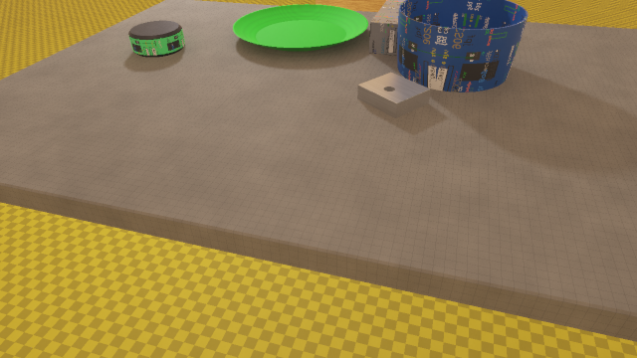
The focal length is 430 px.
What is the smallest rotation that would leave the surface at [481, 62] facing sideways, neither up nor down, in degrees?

4°

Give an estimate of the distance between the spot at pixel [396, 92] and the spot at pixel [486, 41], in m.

0.126 m

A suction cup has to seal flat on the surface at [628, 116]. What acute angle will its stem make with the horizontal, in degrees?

90°

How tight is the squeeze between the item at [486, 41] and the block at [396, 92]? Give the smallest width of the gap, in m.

0.030 m

